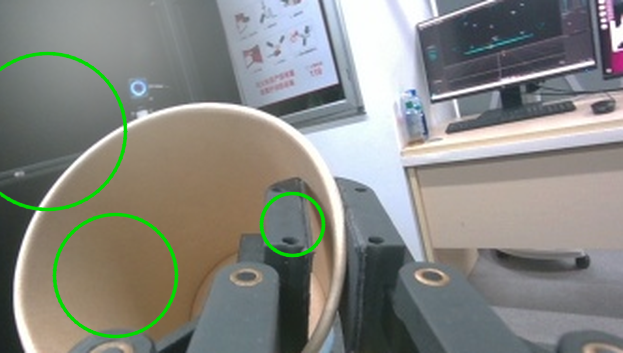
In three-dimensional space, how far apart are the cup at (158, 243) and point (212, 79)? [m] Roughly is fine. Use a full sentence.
As the crow flies, the cup at (158, 243) to point (212, 79) is 1.6m.

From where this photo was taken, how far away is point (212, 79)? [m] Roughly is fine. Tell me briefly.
The depth of point (212, 79) is 1.7m.

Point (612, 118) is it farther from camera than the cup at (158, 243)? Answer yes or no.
Yes.

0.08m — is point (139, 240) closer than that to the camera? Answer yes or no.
No.

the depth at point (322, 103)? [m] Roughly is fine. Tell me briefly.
The depth at point (322, 103) is 1.7m.

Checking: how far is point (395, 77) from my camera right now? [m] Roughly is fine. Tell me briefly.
Point (395, 77) has a depth from the camera of 1.6m.

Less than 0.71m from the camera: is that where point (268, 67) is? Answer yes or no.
No.

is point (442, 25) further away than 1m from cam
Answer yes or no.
Yes.

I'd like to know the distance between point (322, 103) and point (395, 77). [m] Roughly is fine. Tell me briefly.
The estimated distance from point (395, 77) to point (322, 103) is 0.3m.

